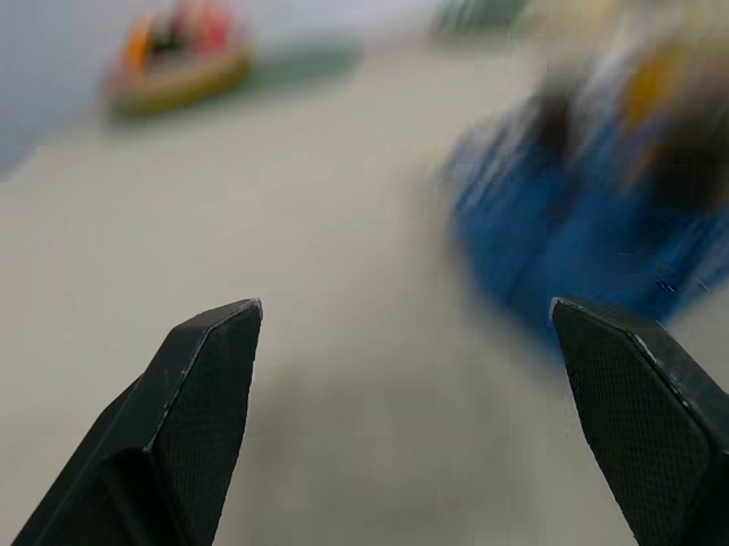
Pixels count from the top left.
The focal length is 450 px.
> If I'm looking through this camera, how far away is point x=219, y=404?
~7.6 cm
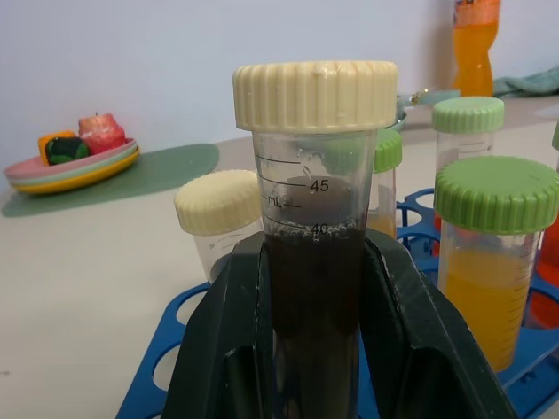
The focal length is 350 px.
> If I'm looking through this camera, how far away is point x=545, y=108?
~52.3 cm
